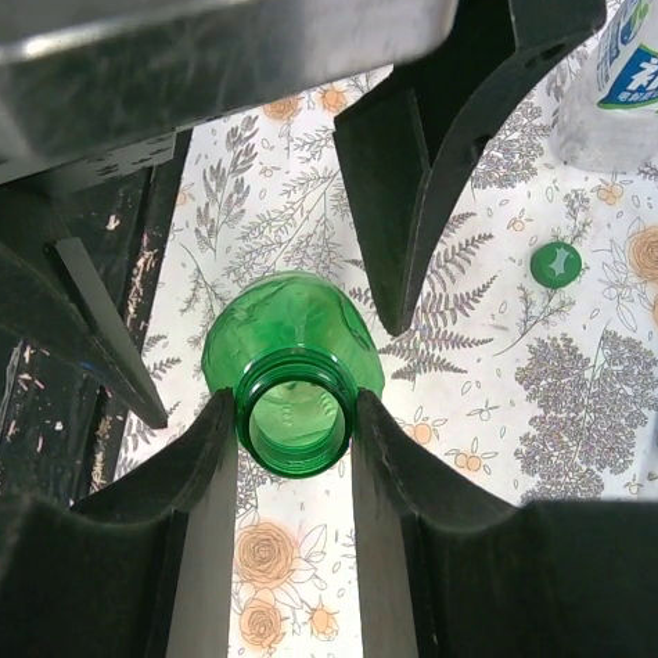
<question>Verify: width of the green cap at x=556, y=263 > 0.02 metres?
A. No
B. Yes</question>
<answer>B. Yes</answer>
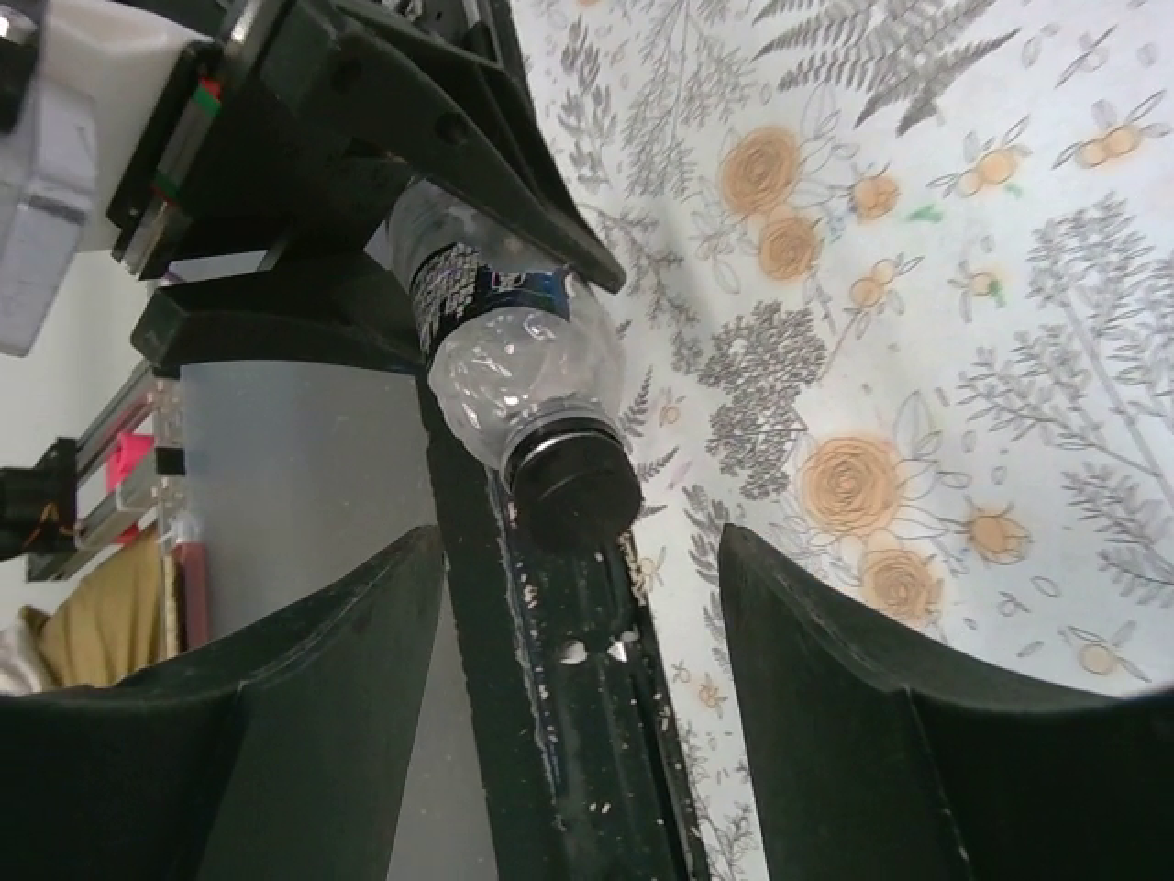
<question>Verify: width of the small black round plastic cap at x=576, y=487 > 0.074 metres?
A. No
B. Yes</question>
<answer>A. No</answer>
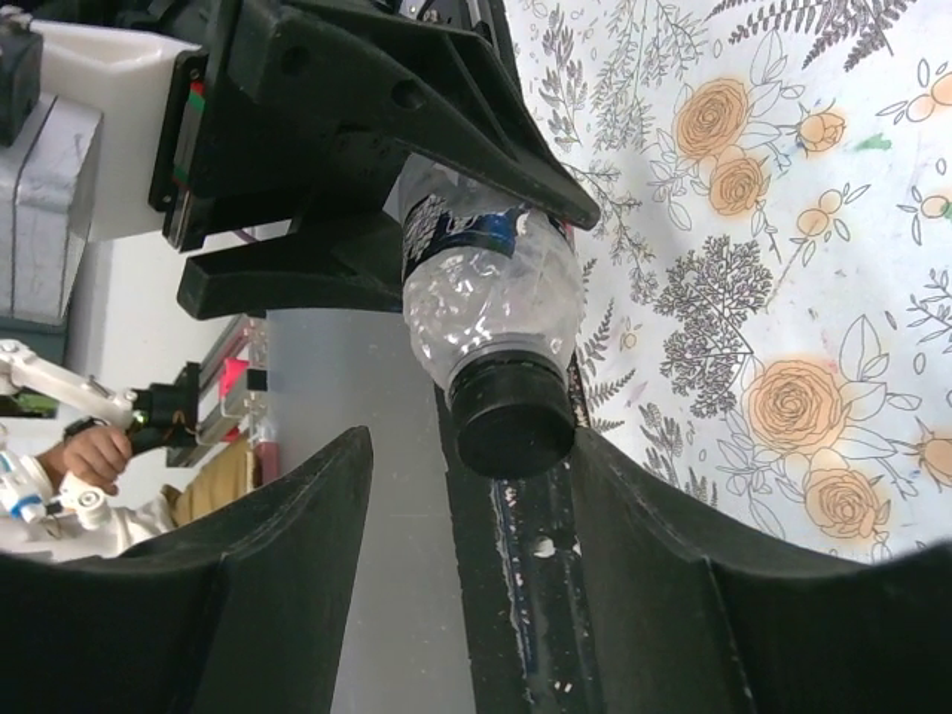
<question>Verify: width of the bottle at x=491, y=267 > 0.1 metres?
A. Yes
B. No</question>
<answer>B. No</answer>
